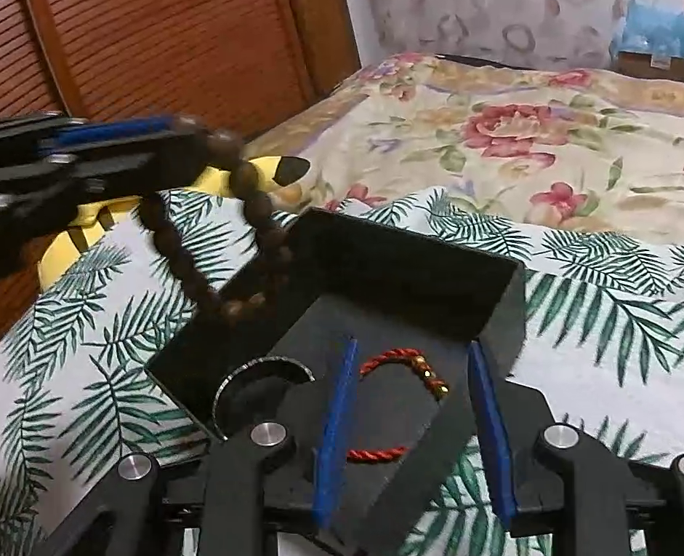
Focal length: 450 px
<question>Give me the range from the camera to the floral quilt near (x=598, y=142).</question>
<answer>80.8 cm</answer>
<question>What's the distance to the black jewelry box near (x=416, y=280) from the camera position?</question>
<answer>22.2 cm</answer>
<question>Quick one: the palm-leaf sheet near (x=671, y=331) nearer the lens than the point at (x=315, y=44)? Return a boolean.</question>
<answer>True</answer>
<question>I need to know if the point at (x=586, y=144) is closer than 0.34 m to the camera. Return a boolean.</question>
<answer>False</answer>
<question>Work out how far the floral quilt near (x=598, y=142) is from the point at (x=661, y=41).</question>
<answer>98.2 cm</answer>
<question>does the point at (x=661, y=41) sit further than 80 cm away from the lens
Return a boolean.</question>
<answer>True</answer>
